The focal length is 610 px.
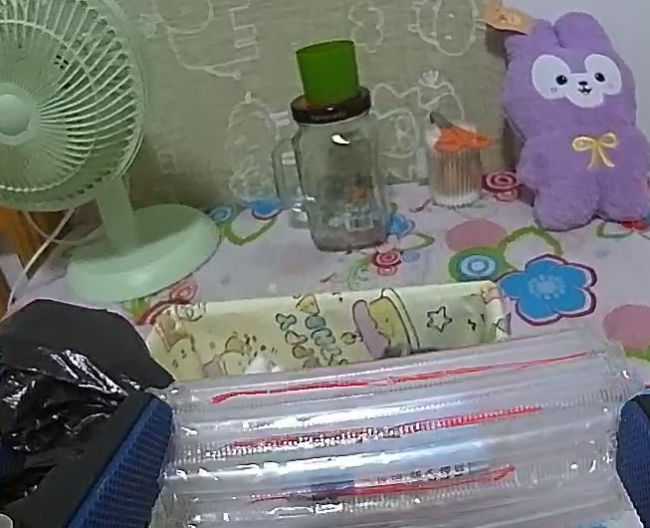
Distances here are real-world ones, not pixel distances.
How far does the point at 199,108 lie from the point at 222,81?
0.042 meters

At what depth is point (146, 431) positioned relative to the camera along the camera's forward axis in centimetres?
10.5

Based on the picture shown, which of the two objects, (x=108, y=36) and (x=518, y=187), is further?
(x=518, y=187)

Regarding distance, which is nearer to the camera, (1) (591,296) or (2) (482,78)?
(1) (591,296)

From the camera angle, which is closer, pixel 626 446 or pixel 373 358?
pixel 626 446

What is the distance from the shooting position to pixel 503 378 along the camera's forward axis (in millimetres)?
114

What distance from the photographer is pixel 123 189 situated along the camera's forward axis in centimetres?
59.1

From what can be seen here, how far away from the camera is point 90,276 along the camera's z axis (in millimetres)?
587

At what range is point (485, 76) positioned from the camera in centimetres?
61.8

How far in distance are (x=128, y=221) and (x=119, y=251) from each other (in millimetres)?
33

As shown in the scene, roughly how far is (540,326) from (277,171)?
37.1cm

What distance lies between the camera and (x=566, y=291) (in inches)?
17.97

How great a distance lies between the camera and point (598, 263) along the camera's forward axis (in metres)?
0.479

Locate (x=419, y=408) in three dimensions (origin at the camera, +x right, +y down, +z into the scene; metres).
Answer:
(0.018, 0.028, 0.114)

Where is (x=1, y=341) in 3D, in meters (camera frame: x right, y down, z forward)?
(-0.085, 0.021, 0.144)

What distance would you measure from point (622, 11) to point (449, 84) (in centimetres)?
21.0

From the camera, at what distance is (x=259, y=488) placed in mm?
114

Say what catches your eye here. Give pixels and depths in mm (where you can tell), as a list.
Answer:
- bin (330, 321): 342 mm
- clear pack (393, 438)
